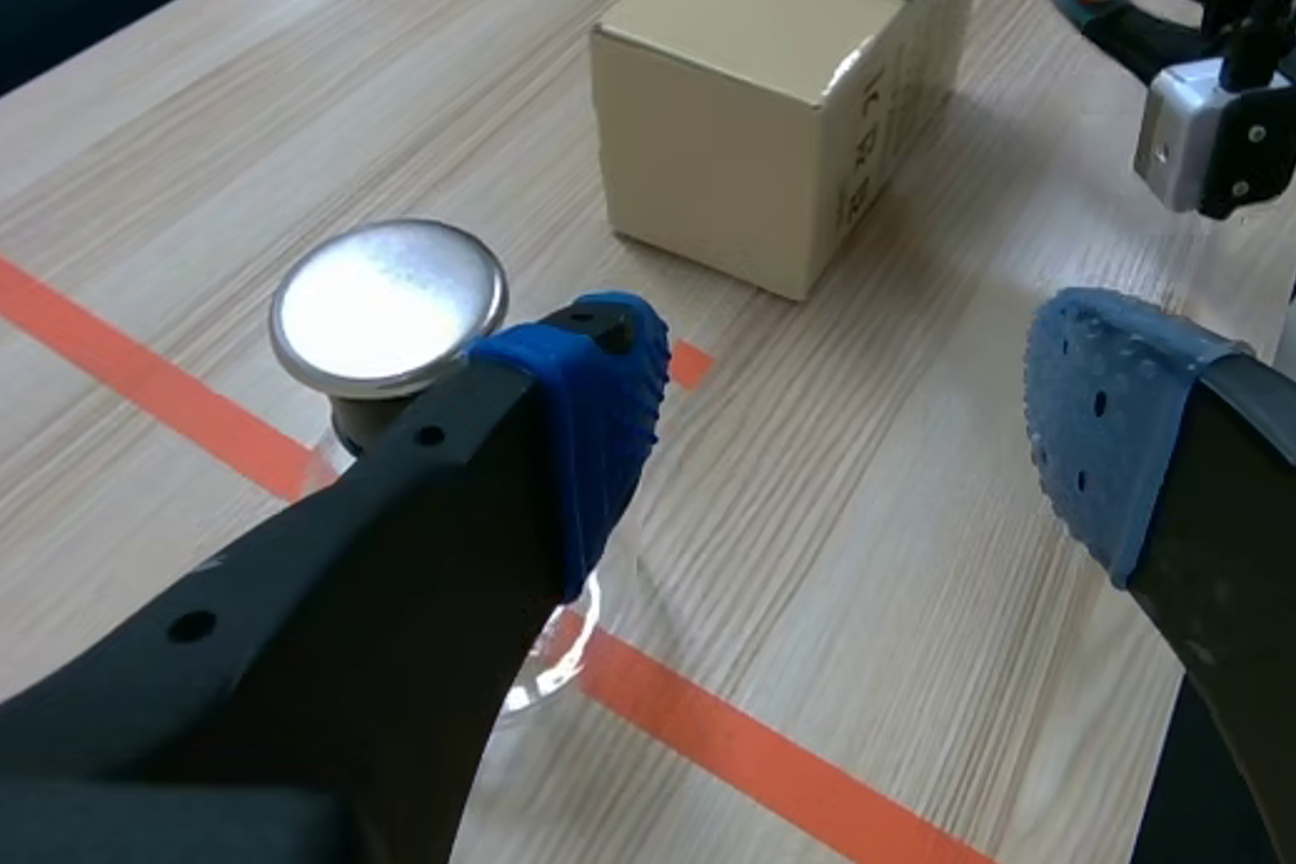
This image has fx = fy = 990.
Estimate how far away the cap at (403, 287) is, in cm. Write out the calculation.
Real span ≈ 4.8 cm
Edges: (304, 383), (462, 231)
Apparent span = sqrt((462 - 304)^2 + (383 - 231)^2) = 219 px
Depth = focal length * real span / apparent span = 990 * 4.8 / 219 = 21.7 cm
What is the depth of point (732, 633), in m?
0.319
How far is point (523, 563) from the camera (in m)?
0.109
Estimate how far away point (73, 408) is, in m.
0.367
